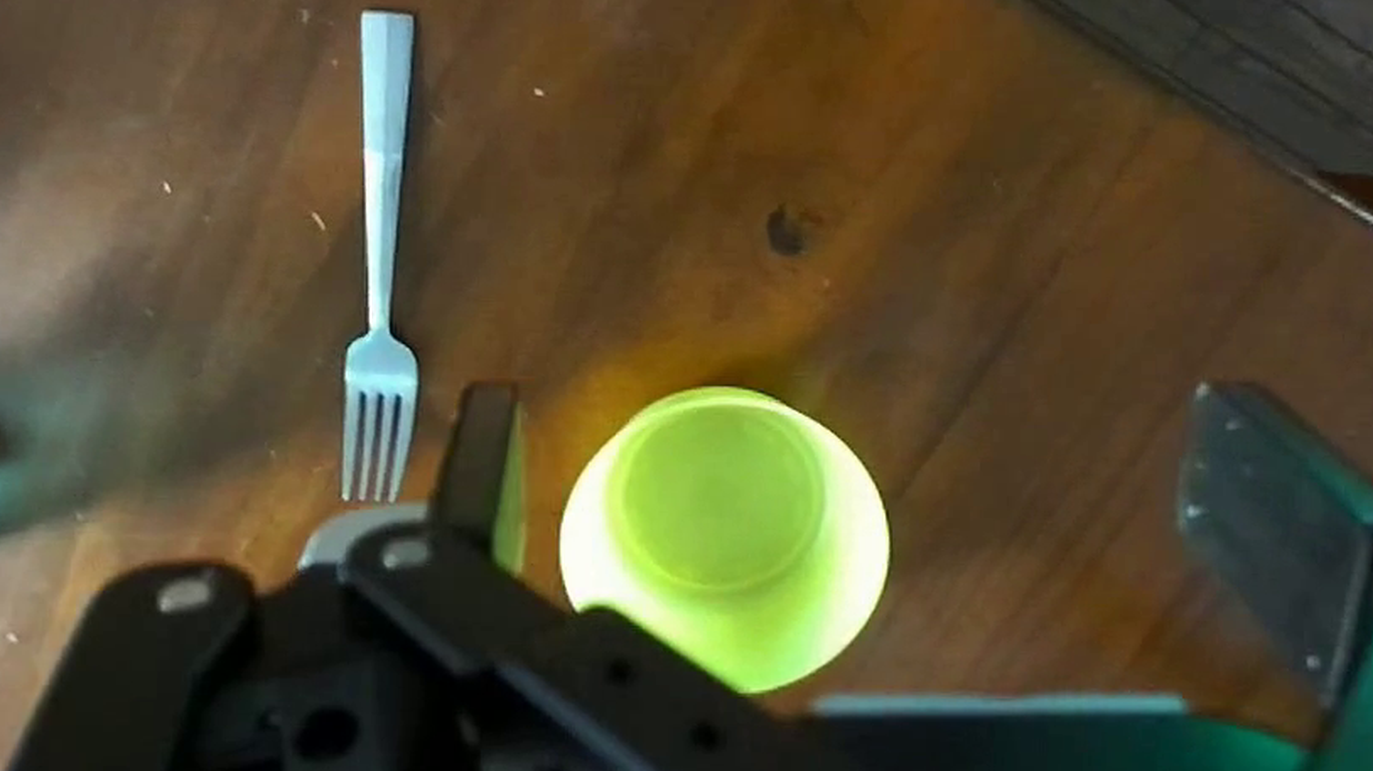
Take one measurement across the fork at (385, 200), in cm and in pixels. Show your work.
True size ≈ 19.3 cm
Edges: (377, 502), (390, 15)
Apparent size = √((390 - 377)² + (502 - 15)²) = 487 px
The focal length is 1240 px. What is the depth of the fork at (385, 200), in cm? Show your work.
Depth = focal length × true size / apparent size = 1240 × 19.3 / 487 = 49.1 cm
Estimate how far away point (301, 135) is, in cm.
46.6
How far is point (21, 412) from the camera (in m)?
0.50
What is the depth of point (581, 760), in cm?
8.6
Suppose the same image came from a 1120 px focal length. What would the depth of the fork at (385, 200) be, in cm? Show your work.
Depth = focal length × true size / apparent size = 1120 × 19.3 / 487 = 44.4 cm
